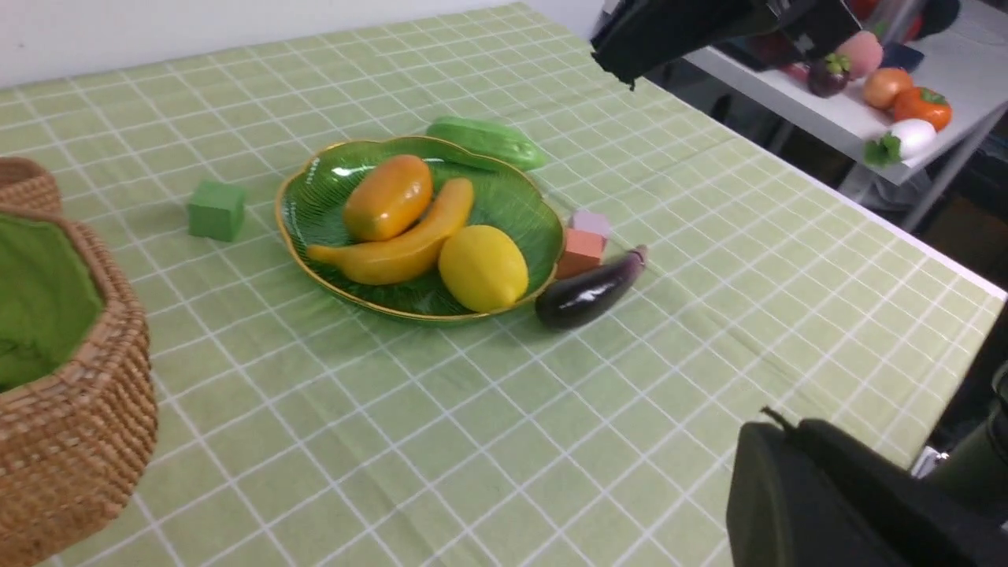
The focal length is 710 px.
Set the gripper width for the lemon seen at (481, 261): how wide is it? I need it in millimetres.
64 mm
